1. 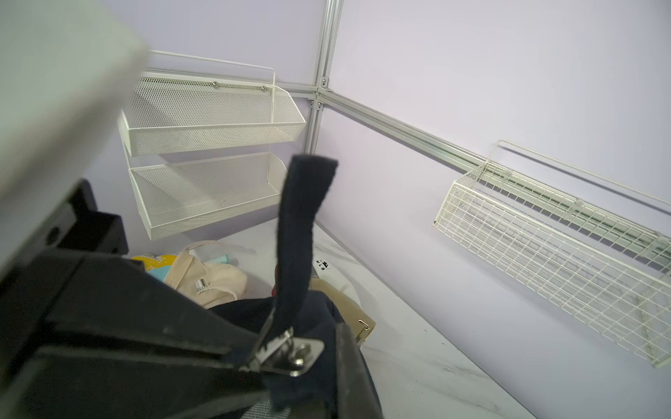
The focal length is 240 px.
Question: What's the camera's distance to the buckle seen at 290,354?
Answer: roughly 0.073 m

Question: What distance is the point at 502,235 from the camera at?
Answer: roughly 0.461 m

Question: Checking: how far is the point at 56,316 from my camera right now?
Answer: roughly 0.057 m

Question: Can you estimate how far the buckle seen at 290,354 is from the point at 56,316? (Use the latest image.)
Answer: roughly 0.060 m

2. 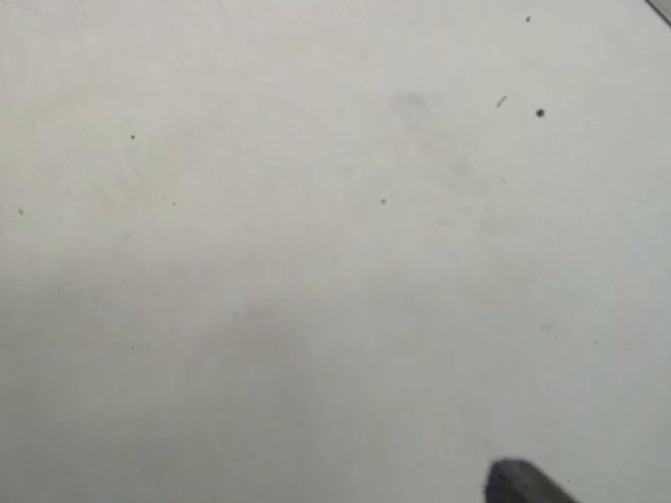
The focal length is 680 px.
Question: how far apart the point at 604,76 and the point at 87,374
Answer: roughly 0.183 m

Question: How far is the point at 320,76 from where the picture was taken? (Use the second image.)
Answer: roughly 0.209 m

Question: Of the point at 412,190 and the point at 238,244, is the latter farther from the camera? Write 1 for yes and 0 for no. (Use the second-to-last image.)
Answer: 1

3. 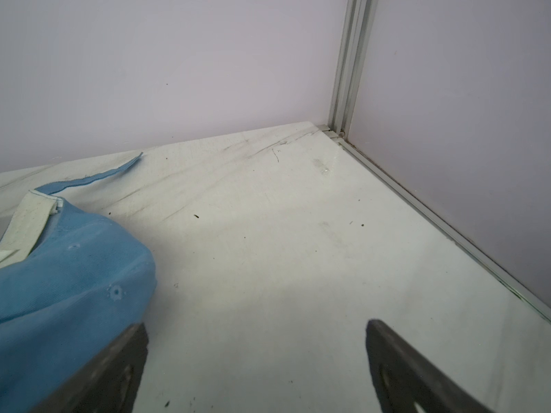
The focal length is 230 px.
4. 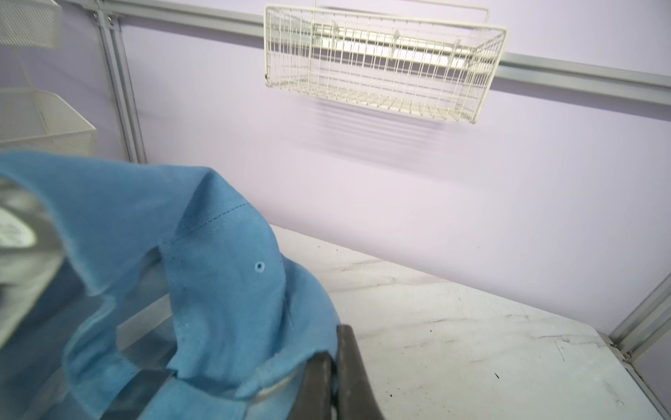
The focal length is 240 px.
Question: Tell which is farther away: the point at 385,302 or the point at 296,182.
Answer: the point at 296,182

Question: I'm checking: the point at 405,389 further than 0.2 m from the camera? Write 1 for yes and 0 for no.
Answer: 1

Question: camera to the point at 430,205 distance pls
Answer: roughly 0.480 m

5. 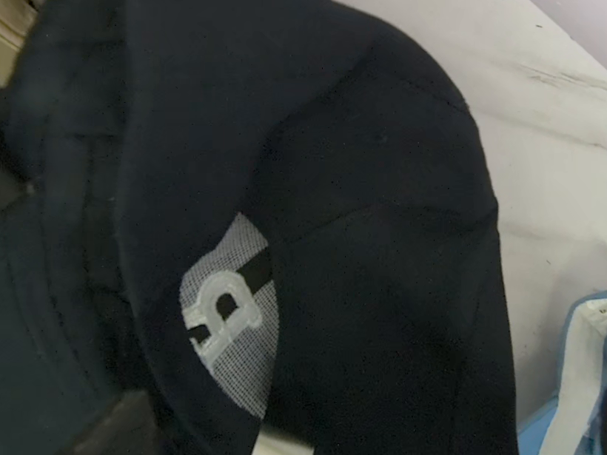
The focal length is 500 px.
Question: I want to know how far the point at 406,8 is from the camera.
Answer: roughly 0.397 m

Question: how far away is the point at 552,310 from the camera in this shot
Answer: roughly 0.349 m

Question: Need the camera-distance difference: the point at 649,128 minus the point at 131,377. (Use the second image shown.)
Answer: roughly 0.081 m

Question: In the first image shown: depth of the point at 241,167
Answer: roughly 0.634 m

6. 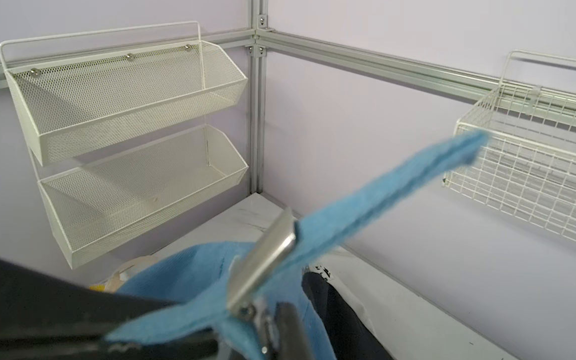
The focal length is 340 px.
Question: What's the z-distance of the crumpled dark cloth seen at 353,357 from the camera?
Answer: roughly 0.479 m

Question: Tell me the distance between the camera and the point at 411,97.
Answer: roughly 0.564 m

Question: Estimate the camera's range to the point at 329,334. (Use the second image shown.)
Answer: roughly 0.173 m

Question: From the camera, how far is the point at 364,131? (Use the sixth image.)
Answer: roughly 0.653 m

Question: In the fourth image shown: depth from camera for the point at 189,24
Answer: roughly 0.463 m

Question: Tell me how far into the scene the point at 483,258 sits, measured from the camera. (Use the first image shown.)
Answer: roughly 0.501 m

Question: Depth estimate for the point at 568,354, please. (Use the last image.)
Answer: roughly 0.563 m

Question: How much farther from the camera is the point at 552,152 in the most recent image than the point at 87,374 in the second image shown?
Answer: 0.286 m

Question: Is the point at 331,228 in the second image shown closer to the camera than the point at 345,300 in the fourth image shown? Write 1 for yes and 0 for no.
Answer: 1

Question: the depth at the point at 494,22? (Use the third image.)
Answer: roughly 0.239 m

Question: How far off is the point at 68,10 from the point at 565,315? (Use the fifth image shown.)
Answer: roughly 0.356 m

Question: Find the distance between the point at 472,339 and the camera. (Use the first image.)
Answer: roughly 0.556 m

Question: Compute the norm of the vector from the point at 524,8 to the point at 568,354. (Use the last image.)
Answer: roughly 0.476 m

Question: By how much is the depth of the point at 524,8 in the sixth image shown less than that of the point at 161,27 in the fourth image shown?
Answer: 0.080 m

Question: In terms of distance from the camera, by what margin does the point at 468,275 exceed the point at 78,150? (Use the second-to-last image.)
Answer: roughly 0.085 m

